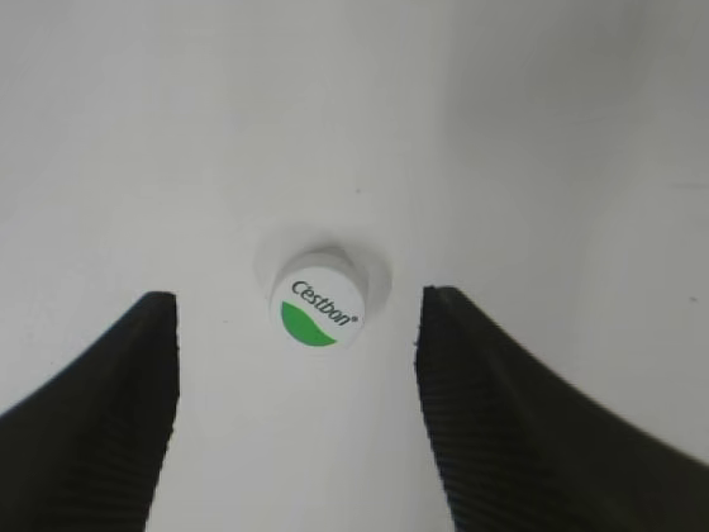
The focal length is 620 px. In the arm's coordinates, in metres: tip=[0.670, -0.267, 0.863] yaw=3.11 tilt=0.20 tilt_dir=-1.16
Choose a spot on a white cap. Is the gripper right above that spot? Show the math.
White cap: at (319, 291)
Spot straight below the gripper: (318, 216)
Gap right in the image ≈ 0.002 m
Gap up in the image ≈ -0.022 m
Image right, in the arm's axes = (cos(yaw), sin(yaw)) = (cos(3.11), sin(3.11)) = (-1.000, 0.032)
Image up, in the arm's axes = (-sin(yaw), cos(yaw)) = (-0.032, -1.000)
Move = gap right × image right + gap up × image up = 0.002 × (-1.000, 0.032) + (-0.022) × (-0.032, -1.000) = (-0.001, 0.022) m
New position = tip + move = (0.670, -0.267) + (-0.001, 0.022) = (0.669, -0.245) m
Length of the move = √((-0.001)² + 0.022²) = 0.022 m
Lined up (within 0.02 m)? 0.022 ≥ 0.02, so no
